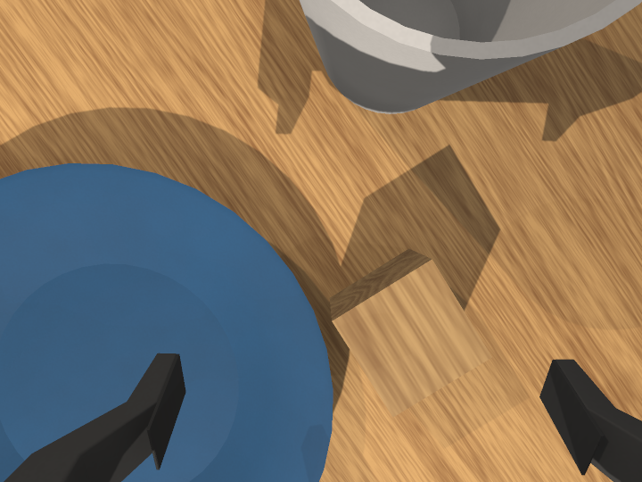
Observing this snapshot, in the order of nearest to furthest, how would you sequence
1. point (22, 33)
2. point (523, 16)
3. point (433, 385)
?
point (523, 16), point (433, 385), point (22, 33)

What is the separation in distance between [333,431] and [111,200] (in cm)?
13.7

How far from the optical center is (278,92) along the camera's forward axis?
193mm

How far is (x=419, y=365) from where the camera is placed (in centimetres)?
15.9

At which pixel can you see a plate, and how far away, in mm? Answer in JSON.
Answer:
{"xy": [140, 296], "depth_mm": 195}

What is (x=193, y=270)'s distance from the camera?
0.190 meters

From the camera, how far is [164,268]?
0.632 ft

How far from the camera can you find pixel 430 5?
0.186 meters

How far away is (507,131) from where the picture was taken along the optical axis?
0.194 meters

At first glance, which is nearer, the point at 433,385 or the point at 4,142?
the point at 433,385

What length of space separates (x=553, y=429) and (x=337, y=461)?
0.323 feet

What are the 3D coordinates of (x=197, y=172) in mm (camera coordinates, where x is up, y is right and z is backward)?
(29, -53, -195)

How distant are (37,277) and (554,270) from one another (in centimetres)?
22.3

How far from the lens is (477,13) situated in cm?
17.1

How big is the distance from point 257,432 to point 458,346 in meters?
0.095

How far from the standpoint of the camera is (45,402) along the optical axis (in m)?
0.198

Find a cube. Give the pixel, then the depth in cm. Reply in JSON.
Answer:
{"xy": [407, 330], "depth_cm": 15.8}

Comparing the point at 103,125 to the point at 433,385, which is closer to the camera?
the point at 433,385

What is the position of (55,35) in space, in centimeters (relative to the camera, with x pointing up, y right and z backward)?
(8.7, -11.2, -19.1)
